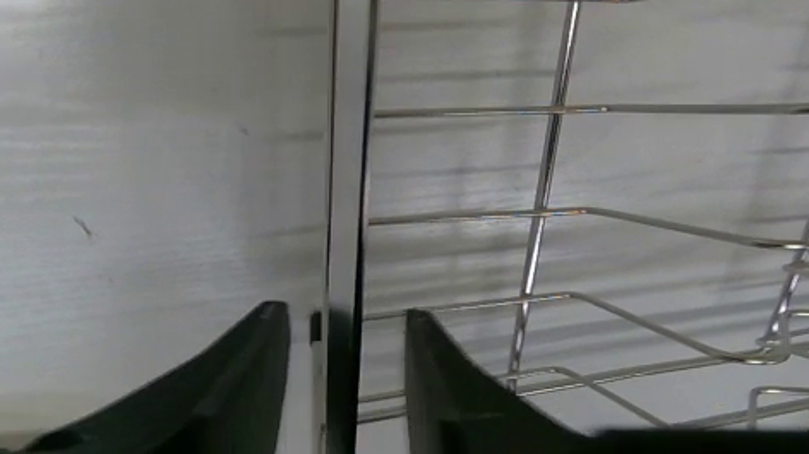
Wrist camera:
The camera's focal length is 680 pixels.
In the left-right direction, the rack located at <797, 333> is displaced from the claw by 199 mm right.
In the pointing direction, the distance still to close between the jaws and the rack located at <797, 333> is 80 mm.
